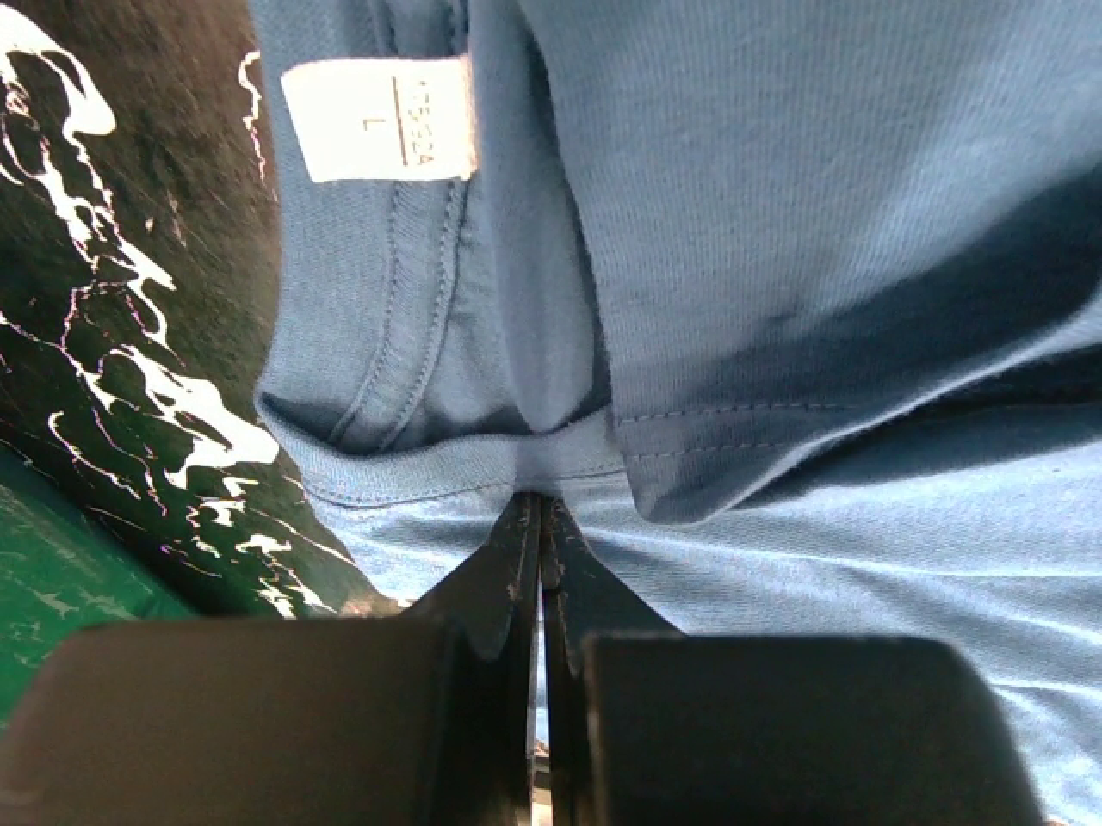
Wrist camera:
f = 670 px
1. Not the length, the width: how wide is the white size label?
roughly 0.6 inches
2. Now find how far the shirt located at (810,207) is from the white size label located at (379,117).
roughly 2.1 inches
